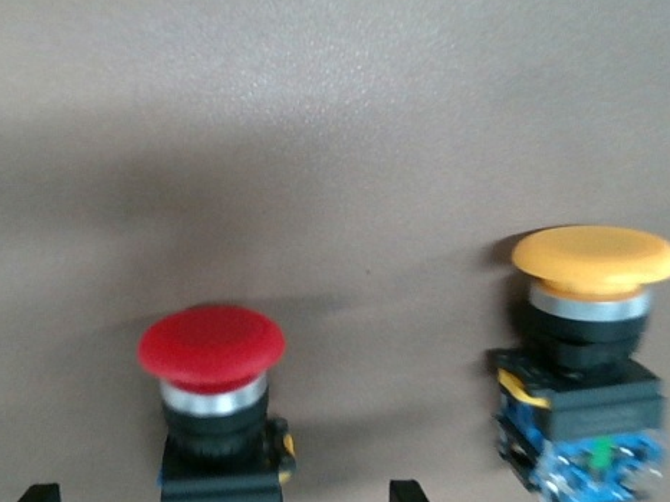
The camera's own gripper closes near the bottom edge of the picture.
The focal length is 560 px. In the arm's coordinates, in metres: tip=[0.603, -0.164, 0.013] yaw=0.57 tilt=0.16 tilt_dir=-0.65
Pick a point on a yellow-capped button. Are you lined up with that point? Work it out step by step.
Yellow-capped button: at (581, 373)
Spot straight below the gripper: (225, 491)
Error right in the picture: about 0.097 m
Error up in the picture: about 0.039 m
Picture right, in the arm's axes = (cos(yaw), sin(yaw)) = (cos(0.57), sin(0.57)) = (0.842, 0.540)
Picture up, in the arm's axes = (-sin(yaw), cos(yaw)) = (-0.540, 0.842)
Move = error right * picture right + error up * picture up = 0.097 * (0.842, 0.540) + 0.039 * (-0.540, 0.842) = (0.061, 0.085) m
Target = tip + move = (0.603, -0.164) + (0.061, 0.085) = (0.664, -0.079) m
Distance to move = sqrt(0.061^2 + 0.085^2) = 0.105 m
Lined up (within 0.02 m)? 0.105 >= 0.02, so no
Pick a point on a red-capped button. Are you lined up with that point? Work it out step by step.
Red-capped button: at (213, 445)
Spot straight below the gripper: (225, 491)
Error right in the picture: about -0.003 m
Error up in the picture: about 0.022 m
Picture right, in the arm's axes = (cos(yaw), sin(yaw)) = (cos(0.57), sin(0.57)) = (0.842, 0.540)
Picture up, in the arm's axes = (-sin(yaw), cos(yaw)) = (-0.540, 0.842)
Move = error right * picture right + error up * picture up = -0.003 * (0.842, 0.540) + 0.022 * (-0.540, 0.842) = (-0.014, 0.017) m
Target = tip + move = (0.603, -0.164) + (-0.014, 0.017) = (0.589, -0.147) m
Distance to move = sqrt((-0.014)^2 + 0.017^2) = 0.022 m
Lined up (within 0.02 m)? 0.022 >= 0.02, so no
